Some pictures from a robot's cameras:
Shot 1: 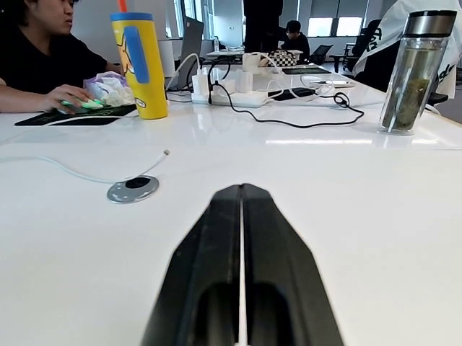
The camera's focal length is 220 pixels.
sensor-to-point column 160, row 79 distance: 50.5 centimeters
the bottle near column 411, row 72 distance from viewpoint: 34.9 centimeters
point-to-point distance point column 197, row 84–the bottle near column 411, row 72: 49.0 centimeters
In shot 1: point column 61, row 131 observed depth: 46.6 centimeters
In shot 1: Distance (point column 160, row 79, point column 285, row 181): 40.7 centimeters
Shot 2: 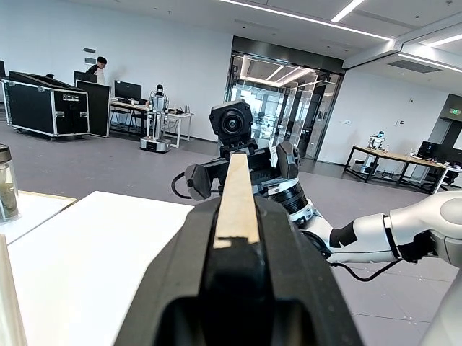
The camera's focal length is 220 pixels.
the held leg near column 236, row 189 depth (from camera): 9.8 centimeters
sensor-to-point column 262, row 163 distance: 25.6 centimeters
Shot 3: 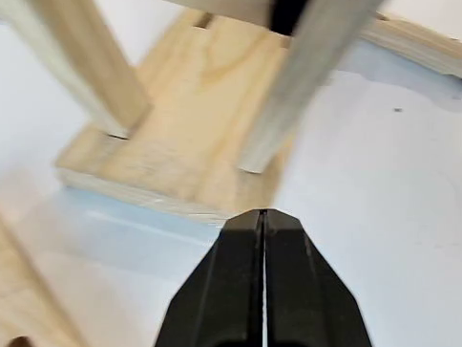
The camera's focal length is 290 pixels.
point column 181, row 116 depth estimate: 21.6 centimeters
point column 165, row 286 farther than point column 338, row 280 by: 10.8 centimeters
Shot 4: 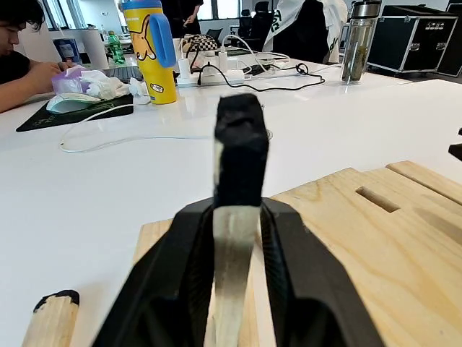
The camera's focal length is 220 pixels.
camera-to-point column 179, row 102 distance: 58.2 centimeters
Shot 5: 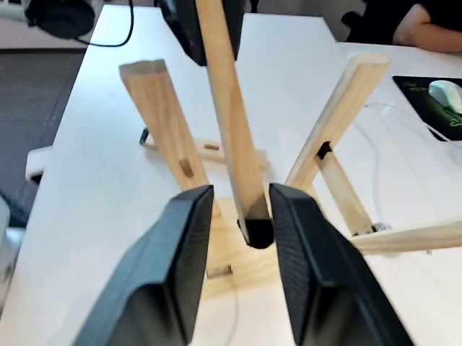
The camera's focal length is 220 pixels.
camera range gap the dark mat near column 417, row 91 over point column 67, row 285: 31.0 centimeters
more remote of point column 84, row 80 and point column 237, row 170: Point column 84, row 80
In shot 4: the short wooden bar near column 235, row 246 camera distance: 7.6 centimeters
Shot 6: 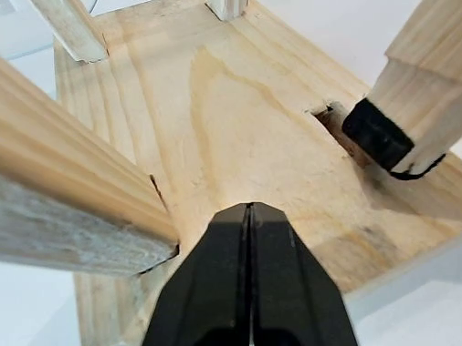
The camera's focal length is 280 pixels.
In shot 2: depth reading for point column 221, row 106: 25.3 centimeters
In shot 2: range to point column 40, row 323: 33.5 centimeters
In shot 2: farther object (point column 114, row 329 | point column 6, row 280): Point column 114, row 329
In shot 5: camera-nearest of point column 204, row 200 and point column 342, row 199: Point column 204, row 200
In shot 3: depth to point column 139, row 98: 20.5 centimeters
